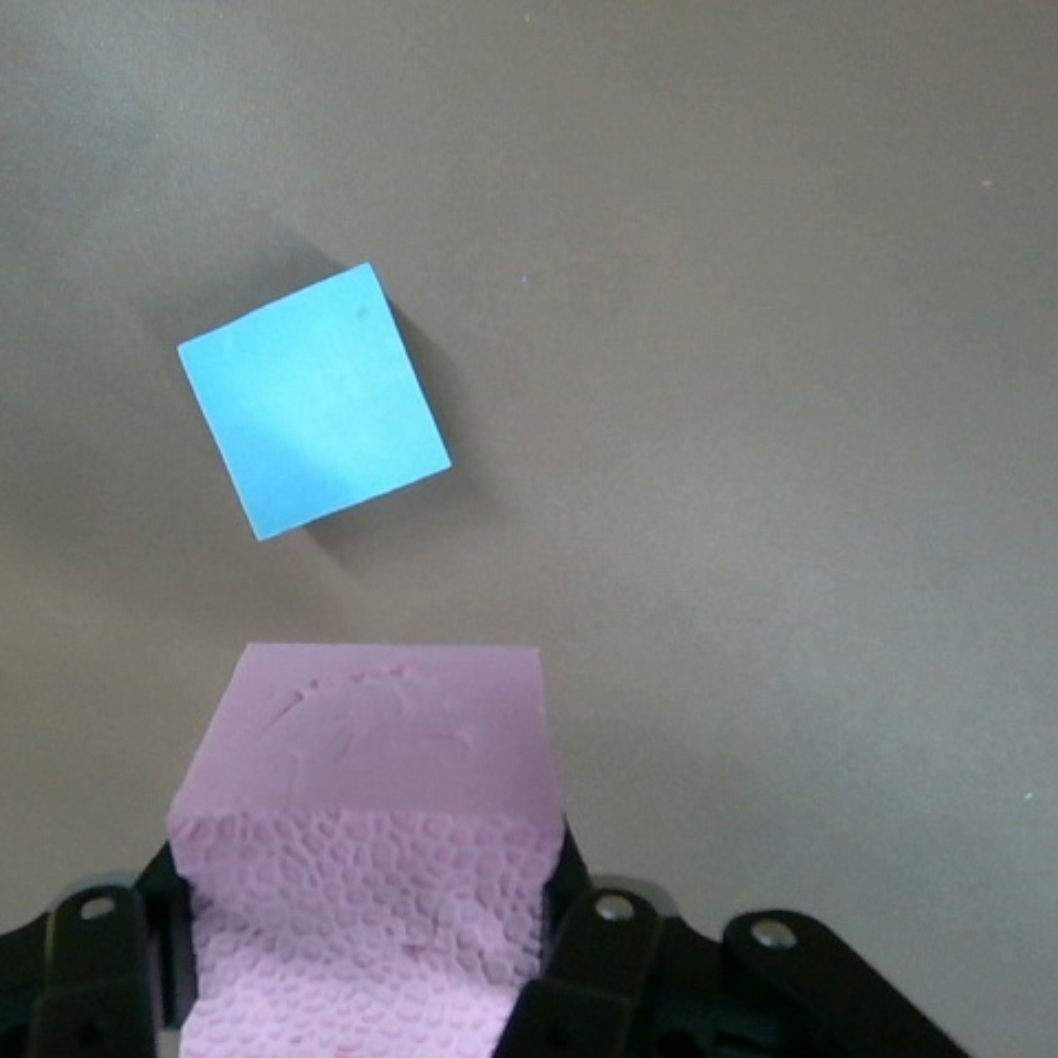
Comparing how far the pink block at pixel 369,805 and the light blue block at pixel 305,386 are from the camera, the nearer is the pink block.
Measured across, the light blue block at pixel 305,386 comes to 5.9 centimetres.
